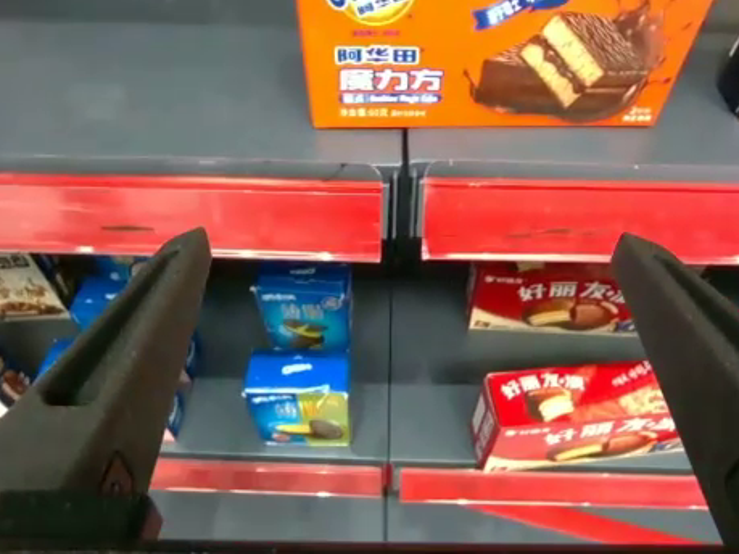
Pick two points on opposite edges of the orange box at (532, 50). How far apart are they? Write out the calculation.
True span: about 17.1 cm
Edge pixels: (303, 50), (688, 50)
Apparent span = 688 - 303 = 385 px
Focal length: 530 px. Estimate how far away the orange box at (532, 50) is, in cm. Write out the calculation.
Depth = focal length * true span / apparent span = 530 * 17.1 / 385 = 23.5 cm
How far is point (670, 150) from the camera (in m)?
0.251
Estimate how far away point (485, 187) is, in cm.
24.2
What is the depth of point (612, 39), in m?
0.229
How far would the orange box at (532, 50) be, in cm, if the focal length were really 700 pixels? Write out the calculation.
Depth = focal length * true span / apparent span = 700 * 17.1 / 385 = 31.1 cm
